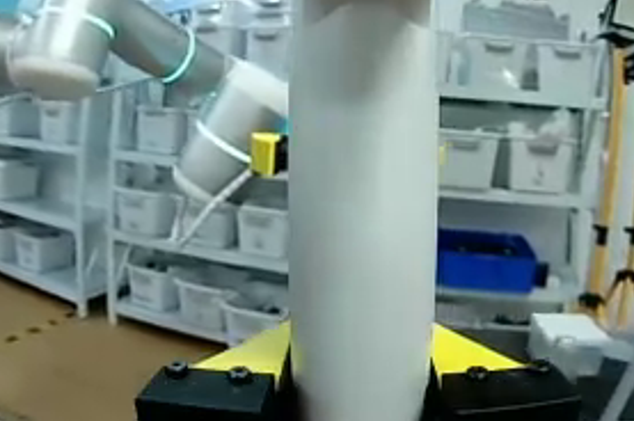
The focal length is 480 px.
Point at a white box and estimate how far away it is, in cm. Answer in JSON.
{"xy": [468, 163], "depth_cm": 191.8}
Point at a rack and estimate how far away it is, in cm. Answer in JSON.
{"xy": [65, 216], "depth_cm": 242.5}
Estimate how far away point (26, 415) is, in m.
1.264
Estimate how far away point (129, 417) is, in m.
1.476
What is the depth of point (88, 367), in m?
1.764
